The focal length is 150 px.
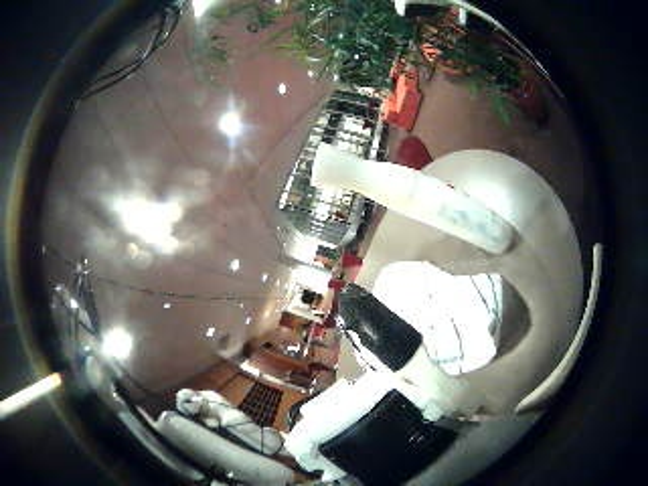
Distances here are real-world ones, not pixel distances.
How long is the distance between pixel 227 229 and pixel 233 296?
1784 mm

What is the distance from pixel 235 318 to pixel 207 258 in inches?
88.95

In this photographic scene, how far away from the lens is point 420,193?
0.134 metres

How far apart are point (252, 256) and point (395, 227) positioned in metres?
3.867

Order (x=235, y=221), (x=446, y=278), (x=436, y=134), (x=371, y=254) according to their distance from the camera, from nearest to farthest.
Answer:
(x=446, y=278) < (x=371, y=254) < (x=436, y=134) < (x=235, y=221)

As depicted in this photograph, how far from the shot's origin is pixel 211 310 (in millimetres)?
2642

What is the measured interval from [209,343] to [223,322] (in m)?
0.641

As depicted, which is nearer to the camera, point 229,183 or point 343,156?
point 343,156

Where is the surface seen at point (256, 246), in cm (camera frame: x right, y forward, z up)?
(-175.5, 385.4, -18.4)

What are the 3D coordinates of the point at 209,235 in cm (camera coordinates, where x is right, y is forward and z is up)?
(-197.2, 229.9, 5.5)

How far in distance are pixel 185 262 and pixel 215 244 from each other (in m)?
0.702

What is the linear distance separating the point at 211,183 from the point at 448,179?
283.2 centimetres

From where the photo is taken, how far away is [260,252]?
408.5 cm

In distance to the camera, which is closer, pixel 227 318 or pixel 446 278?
pixel 446 278

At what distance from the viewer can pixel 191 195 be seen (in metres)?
1.738

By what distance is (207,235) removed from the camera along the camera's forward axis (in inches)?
88.69

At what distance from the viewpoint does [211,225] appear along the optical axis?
2.290m

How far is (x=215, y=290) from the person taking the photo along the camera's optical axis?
2690 mm

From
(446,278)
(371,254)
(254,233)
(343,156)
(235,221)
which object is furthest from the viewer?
(254,233)

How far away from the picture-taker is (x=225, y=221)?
2.610 metres

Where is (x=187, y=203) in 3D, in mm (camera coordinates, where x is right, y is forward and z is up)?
(-1937, 1705, 509)

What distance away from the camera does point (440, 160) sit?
0.324 m

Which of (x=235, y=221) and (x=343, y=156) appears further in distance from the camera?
(x=235, y=221)
